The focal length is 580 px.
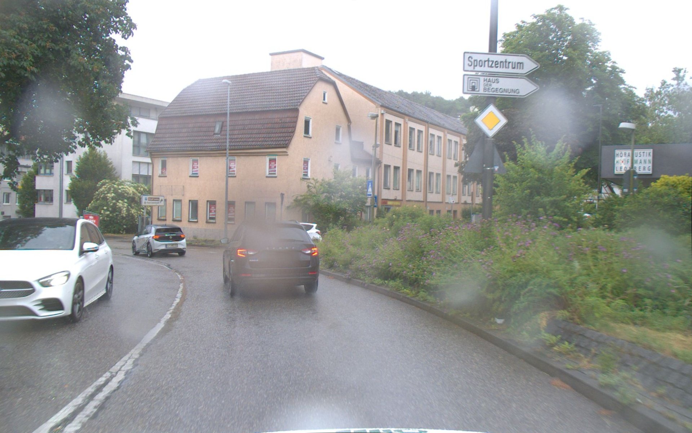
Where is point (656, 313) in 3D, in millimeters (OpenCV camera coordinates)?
(3289, 1026, 6270)

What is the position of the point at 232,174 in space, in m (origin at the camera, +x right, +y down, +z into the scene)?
(-8.44, -2.59, 41.24)

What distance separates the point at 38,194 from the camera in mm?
68815

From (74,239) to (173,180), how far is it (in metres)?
34.9

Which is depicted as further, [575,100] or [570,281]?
[575,100]

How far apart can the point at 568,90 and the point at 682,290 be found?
3522cm

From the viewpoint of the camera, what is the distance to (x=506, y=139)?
2697 centimetres

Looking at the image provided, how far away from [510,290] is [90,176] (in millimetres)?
53921

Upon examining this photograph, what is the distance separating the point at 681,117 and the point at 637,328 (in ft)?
178

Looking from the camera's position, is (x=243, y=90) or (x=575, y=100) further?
(x=243, y=90)

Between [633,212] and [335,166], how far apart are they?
92.0ft

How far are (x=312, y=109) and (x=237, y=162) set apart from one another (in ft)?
20.8

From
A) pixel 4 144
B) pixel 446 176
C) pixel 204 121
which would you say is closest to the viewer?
pixel 4 144

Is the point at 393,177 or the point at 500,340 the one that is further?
the point at 393,177

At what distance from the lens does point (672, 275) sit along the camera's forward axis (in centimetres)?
681

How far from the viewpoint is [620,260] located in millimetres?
7117

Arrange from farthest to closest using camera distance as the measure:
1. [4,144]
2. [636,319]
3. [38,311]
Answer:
[4,144] → [38,311] → [636,319]

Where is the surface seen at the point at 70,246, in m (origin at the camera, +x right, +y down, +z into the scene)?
(-5.07, 0.57, 10.50)

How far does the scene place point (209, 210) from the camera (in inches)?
1669

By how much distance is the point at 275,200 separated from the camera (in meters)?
39.2

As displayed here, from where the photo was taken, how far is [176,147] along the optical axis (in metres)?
43.7

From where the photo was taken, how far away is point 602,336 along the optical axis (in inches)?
227

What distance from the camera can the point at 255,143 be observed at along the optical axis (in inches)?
1570
